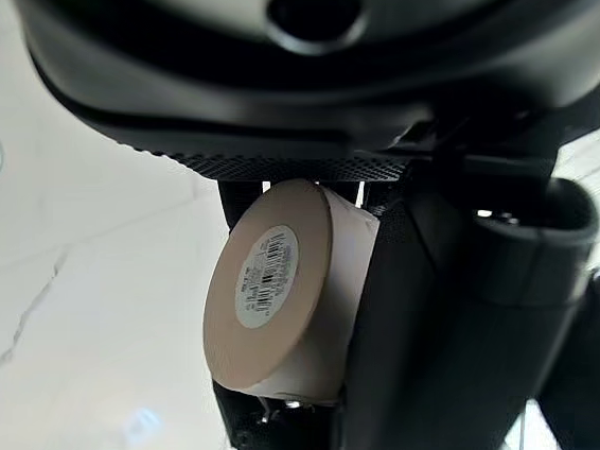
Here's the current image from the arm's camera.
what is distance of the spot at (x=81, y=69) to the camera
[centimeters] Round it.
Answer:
6 cm from the camera.
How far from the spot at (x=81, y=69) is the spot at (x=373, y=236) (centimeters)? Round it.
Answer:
I'd say 7 cm.
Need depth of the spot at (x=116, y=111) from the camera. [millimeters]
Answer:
The spot at (x=116, y=111) sits about 66 mm away.
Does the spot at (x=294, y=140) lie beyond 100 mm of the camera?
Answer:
no
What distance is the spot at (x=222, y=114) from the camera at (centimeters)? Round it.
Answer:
Approximately 6 cm.
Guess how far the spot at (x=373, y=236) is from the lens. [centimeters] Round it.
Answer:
Close to 9 cm.
